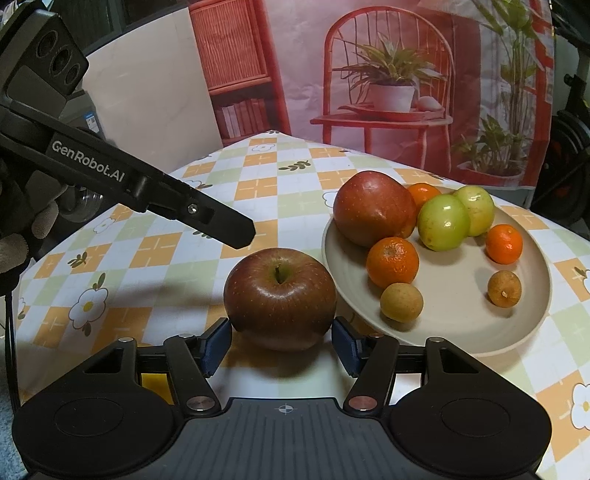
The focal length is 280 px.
Because of the green fruit at (443, 219), which side of the frame is the risky lane, left or right? -> Right.
From the middle of the image, which direction, left or right, should a sideways sweep go so that it meets the green fruit at (443, 219) on its way to the border? -> Right.
